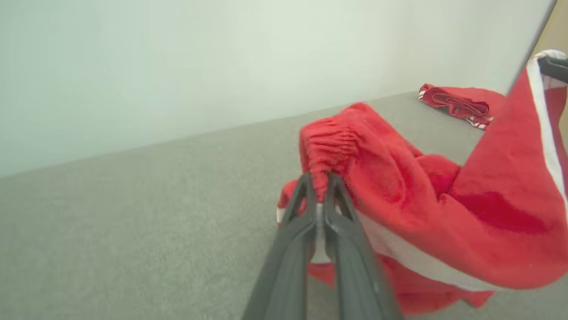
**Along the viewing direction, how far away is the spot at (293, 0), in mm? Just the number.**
555

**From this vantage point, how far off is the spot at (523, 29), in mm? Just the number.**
975

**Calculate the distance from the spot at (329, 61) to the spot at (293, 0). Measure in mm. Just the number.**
165

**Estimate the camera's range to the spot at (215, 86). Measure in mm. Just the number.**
570

